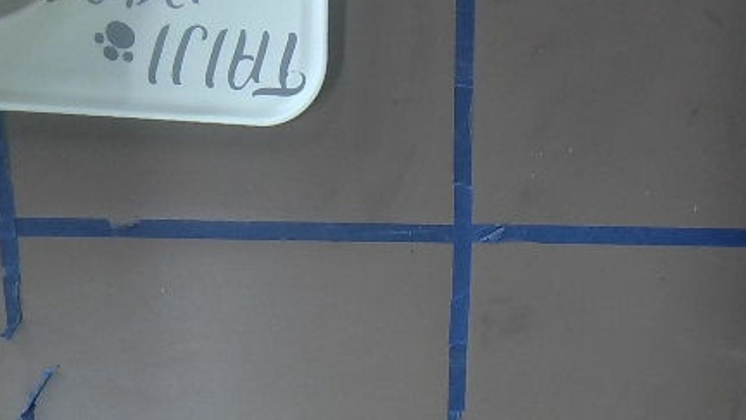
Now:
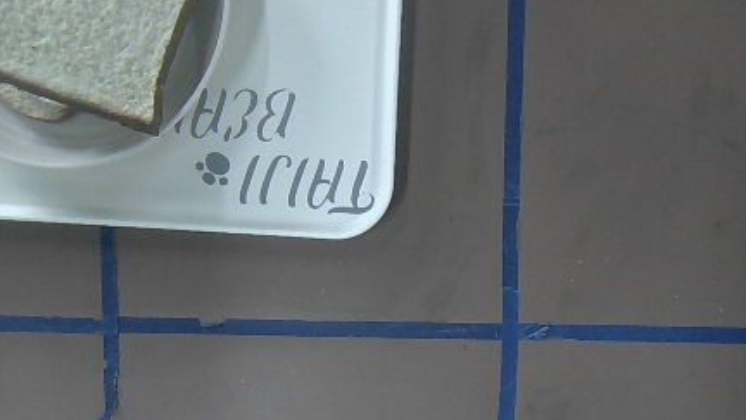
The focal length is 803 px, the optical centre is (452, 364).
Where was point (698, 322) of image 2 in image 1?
[669, 222]
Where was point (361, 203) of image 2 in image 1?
[290, 83]
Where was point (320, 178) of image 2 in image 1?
[242, 54]
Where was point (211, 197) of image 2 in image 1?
[115, 76]
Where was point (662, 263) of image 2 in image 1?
[631, 155]
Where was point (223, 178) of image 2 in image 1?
[128, 53]
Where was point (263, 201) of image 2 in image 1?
[176, 80]
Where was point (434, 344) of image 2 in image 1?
[377, 248]
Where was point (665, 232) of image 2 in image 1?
[636, 120]
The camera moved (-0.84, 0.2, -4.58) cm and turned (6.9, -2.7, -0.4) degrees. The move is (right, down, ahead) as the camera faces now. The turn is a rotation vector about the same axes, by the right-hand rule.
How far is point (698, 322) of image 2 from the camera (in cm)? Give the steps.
In image 1: (669, 222)
Lens distortion: small
With the camera's turn undone = (669, 222) rotated by (-6.9, 2.7, 0.4) degrees = (708, 320)
Parallax in x = 708 - 698 = 10 px
Pixels from centre = 708 - 452 = 256 px
Depth = (focal length * move right - pixels from centre * move ahead) / parallax = (803 * (-0.84) - 256 * (-4.58)) / 10 = (-674.52 - (-1172.48)) / 10 = 497.96 / 10 = 49.8 cm
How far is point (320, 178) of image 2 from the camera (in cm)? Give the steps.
In image 1: (242, 54)
Lens distortion: small
With the camera's turn undone = (242, 54) rotated by (-6.9, 2.7, 0.4) degrees = (291, 162)
Parallax in x = 291 - 320 = -29 px
Pixels from centre = 291 - 452 = -161 px
Depth = (focal length * move right - pixels from centre * move ahead) / parallax = (803 * (-0.84) - (-161) * (-4.58)) / (-29) = (-674.52 - 737.38) / (-29) = -1411.9 / (-29) = 48.7 cm
